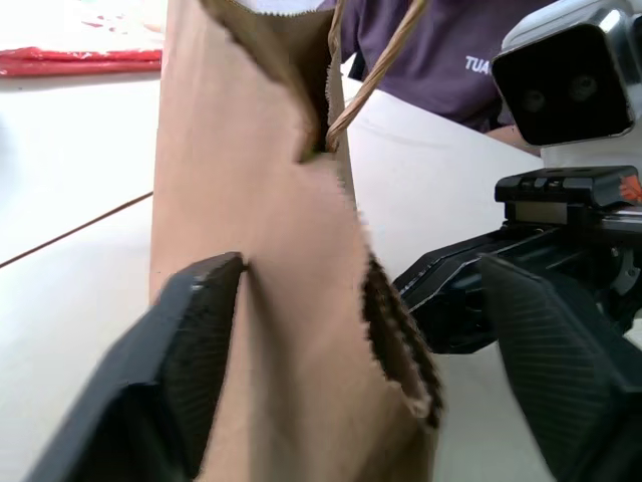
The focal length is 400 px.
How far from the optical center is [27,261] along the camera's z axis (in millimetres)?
210

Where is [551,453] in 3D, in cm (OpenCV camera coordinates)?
(4.1, 3.7, 6.8)

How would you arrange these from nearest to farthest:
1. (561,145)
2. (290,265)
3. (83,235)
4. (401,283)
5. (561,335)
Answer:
(561,335) < (290,265) < (401,283) < (561,145) < (83,235)

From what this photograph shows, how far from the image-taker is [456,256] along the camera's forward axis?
0.381 feet

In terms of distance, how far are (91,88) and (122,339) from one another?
0.409 m

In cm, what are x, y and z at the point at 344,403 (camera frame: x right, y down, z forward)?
(0.4, 2.8, 6.9)

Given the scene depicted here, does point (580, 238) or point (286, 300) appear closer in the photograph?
point (286, 300)

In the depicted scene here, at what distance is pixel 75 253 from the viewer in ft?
0.733

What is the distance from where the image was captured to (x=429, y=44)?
2.636 ft

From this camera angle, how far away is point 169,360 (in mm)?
60

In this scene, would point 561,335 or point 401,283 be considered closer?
point 561,335

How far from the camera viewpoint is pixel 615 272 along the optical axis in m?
0.125

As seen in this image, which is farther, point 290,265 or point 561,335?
point 290,265

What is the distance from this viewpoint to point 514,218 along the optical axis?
148 millimetres

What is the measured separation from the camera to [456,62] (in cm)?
80.0

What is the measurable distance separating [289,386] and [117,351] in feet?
0.120

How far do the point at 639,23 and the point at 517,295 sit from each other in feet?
0.344

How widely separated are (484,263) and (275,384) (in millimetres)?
59

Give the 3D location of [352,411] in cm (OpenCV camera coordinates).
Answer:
(0.5, 2.9, 6.7)

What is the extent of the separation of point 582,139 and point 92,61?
0.449 metres

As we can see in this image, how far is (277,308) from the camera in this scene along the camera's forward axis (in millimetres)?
90

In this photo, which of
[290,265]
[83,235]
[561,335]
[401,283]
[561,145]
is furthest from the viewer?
[83,235]
